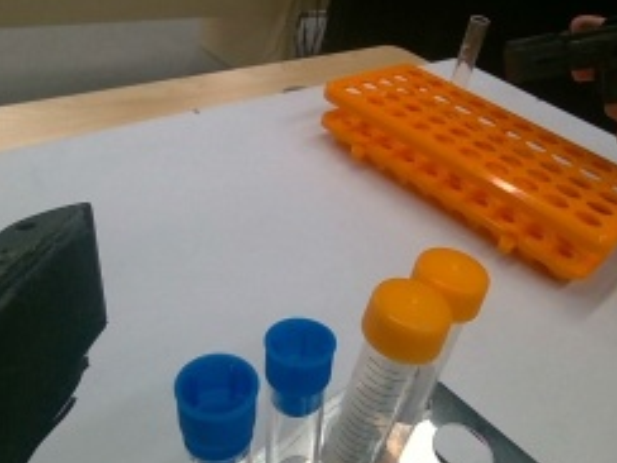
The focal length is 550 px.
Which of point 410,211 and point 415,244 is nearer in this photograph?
point 415,244

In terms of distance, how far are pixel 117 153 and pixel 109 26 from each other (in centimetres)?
226.0

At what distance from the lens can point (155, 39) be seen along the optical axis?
7.692 ft

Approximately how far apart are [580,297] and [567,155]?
0.119 metres

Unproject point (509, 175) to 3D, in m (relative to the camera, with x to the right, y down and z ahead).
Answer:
(0.138, -0.038, 0.374)

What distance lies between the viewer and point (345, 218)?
0.384 metres

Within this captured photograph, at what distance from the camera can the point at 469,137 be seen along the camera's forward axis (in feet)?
1.342

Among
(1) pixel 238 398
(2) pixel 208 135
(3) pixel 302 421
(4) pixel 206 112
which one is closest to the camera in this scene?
(1) pixel 238 398

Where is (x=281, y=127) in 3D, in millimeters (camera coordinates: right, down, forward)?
(-23, -90, 476)

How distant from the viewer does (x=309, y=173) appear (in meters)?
0.424

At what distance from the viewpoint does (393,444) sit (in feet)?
0.543

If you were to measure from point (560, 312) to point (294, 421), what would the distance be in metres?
0.267

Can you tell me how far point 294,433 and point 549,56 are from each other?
1.178ft

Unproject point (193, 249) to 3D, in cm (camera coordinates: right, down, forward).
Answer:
(-6.9, 1.0, 33.3)

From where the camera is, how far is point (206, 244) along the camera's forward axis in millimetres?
338

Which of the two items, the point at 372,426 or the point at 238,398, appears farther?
the point at 372,426

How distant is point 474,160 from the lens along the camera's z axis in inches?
15.12

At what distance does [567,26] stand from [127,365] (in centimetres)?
122.4

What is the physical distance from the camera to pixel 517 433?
0.885 feet

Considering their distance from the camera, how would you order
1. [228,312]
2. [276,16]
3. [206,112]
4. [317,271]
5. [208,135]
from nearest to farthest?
[228,312] → [317,271] → [208,135] → [206,112] → [276,16]

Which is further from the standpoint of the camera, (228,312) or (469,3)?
(469,3)

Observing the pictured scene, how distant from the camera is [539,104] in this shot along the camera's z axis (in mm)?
625

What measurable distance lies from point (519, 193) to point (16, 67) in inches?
79.12
